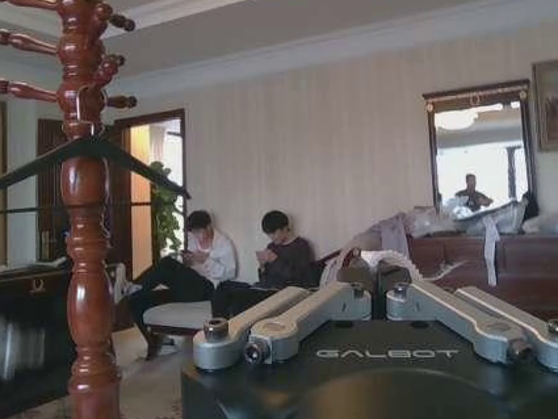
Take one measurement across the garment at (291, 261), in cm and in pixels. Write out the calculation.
Actual span ≈ 36.9 cm
Edge pixels: (267, 263), (314, 261)
Span in the image = sqrt((314 - 267)^2 + (263 - 261)^2) = 47 px
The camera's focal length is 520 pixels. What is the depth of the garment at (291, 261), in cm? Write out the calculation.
Distance = focal length * actual span / span in the image = 520 * 36.9 / 47 = 408.3 cm
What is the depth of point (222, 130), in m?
4.711
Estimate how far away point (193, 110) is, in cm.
487.6
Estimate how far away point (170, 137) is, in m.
5.074
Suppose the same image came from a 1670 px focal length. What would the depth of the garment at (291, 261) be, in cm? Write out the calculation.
Distance = focal length * actual span / span in the image = 1670 * 36.9 / 47 = 1311.1 cm
